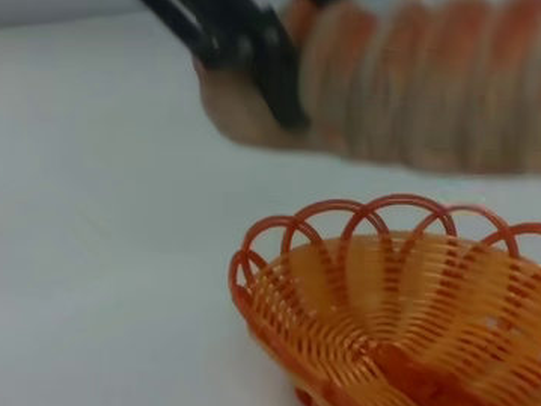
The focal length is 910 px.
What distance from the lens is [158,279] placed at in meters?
0.41

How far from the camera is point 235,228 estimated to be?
457mm

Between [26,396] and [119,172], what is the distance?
215mm

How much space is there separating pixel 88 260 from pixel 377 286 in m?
0.14

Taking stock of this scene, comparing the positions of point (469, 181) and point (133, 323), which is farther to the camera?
point (469, 181)

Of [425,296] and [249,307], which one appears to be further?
[425,296]

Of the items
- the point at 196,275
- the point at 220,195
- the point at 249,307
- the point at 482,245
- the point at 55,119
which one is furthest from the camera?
the point at 55,119

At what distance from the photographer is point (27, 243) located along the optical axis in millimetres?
443

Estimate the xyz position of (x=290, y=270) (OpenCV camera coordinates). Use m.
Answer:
(0.008, 0.027, 0.355)

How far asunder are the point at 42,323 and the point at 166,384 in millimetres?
71

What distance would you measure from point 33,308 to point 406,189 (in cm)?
21.5

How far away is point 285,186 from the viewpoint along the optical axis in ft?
1.66

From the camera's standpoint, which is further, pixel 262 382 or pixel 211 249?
pixel 211 249

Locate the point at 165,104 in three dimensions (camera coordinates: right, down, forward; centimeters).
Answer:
(-7.4, -6.8, 63.9)

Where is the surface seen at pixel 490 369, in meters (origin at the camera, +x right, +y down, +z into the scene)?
(0.080, 0.060, 0.332)

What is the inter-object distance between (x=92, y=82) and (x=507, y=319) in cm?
43.5

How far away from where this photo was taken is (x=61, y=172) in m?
0.53

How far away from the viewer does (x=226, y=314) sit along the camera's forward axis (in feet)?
1.25

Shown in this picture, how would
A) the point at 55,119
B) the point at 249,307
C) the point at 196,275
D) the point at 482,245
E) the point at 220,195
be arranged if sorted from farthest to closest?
1. the point at 55,119
2. the point at 220,195
3. the point at 196,275
4. the point at 482,245
5. the point at 249,307

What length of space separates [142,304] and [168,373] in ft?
0.18

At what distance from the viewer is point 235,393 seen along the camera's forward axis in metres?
0.33

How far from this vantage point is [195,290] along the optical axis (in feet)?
1.32

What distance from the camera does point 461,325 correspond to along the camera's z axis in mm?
350
